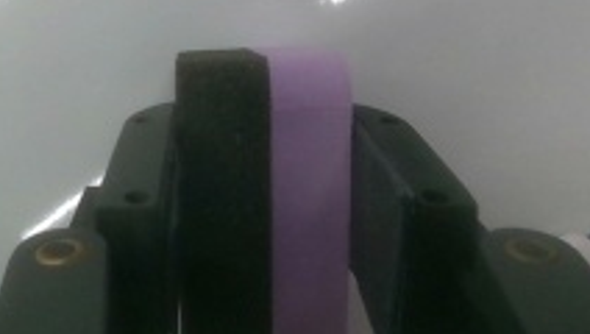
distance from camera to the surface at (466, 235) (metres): 0.076
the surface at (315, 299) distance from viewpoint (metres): 0.096
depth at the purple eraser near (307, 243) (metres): 0.093
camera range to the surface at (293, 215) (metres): 0.090
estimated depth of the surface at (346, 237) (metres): 0.096
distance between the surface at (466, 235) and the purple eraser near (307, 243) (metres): 0.025
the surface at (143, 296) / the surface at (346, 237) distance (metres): 0.035
